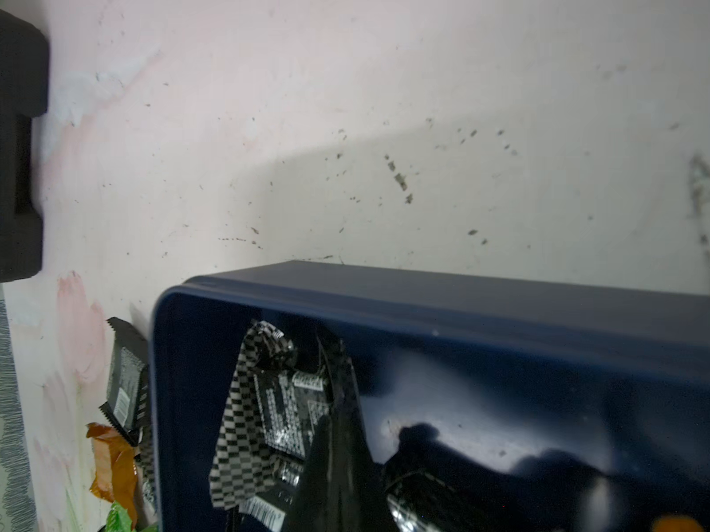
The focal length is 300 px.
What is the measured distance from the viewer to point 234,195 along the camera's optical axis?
0.517ft

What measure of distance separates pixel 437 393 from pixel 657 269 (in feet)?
0.240

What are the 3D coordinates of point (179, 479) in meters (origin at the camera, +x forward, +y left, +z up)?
(0.116, 0.071, -0.080)

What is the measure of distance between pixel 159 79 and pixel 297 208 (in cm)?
13.4

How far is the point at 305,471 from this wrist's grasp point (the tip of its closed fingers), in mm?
26

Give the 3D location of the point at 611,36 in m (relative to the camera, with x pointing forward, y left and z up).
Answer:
(0.085, -0.069, 0.058)

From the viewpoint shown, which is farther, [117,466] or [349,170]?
[117,466]

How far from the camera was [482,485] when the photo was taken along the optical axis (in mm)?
112

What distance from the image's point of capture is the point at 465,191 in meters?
0.106

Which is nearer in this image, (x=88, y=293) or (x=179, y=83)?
(x=179, y=83)

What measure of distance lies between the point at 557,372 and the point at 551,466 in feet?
0.098

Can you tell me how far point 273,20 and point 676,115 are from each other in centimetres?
14.9

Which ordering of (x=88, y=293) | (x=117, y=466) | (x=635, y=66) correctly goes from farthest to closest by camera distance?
1. (x=88, y=293)
2. (x=117, y=466)
3. (x=635, y=66)

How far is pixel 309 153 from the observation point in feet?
0.436

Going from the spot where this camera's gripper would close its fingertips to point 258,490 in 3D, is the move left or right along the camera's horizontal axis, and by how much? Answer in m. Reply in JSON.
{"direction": "left", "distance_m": 0.032}

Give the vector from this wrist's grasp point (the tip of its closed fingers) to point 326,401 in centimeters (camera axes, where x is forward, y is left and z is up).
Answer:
(0.2, 0.3, 0.8)

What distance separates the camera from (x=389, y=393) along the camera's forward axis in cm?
12.6

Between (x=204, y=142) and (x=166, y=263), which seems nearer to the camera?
(x=204, y=142)

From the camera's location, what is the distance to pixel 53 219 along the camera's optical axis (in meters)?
0.279

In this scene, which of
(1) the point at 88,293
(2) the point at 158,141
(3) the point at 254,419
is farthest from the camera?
(1) the point at 88,293

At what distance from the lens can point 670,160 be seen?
8.3 centimetres

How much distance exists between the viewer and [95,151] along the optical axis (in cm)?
22.6

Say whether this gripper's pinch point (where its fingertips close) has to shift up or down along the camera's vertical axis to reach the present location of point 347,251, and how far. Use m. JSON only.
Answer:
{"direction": "up", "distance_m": 0.055}

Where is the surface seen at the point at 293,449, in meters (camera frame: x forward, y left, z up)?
(0.108, 0.023, -0.062)

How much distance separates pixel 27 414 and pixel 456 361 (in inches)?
22.95

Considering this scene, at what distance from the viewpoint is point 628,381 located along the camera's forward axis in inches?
3.57
